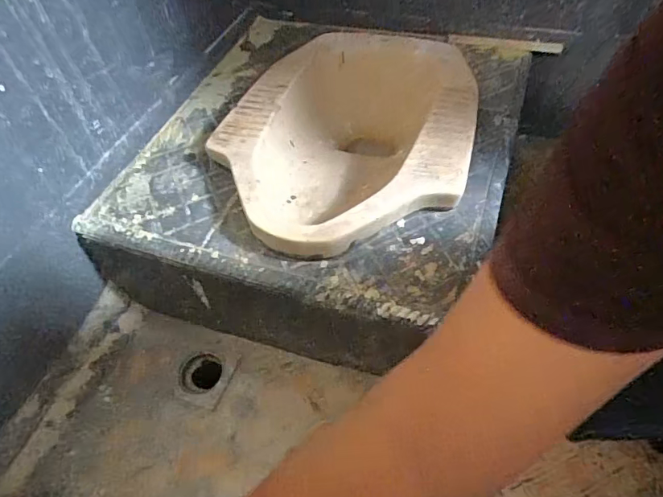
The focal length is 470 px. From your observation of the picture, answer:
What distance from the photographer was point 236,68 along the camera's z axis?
0.935 m

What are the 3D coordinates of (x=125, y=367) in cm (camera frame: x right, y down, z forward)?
(-33.7, 19.4, 78.0)

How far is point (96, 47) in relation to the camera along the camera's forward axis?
2.249ft

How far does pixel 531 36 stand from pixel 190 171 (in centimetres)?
66.6

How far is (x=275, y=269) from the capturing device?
2.077 feet

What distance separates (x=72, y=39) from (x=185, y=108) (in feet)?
0.766

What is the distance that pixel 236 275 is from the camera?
0.638 metres

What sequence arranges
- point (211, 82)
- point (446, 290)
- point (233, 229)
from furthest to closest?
point (211, 82), point (233, 229), point (446, 290)

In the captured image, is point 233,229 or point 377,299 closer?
point 377,299

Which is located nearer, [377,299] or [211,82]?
[377,299]

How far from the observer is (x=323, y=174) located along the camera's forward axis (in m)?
0.772

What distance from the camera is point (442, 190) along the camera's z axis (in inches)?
24.93

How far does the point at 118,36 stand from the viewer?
2.367 feet

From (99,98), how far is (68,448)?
0.518 metres

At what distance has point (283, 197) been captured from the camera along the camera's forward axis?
2.360 feet

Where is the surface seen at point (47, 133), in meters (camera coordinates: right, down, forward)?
(-0.380, -0.155, 0.642)

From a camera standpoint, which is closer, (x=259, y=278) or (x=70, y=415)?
(x=259, y=278)

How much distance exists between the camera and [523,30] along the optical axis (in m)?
0.883

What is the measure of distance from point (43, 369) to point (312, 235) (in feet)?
1.527

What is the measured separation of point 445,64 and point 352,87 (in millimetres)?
168

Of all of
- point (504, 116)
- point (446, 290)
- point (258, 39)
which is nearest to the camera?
point (446, 290)

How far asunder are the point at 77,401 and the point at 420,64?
0.791 m

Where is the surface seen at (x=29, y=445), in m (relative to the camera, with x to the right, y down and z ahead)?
(-0.437, 0.285, 0.694)
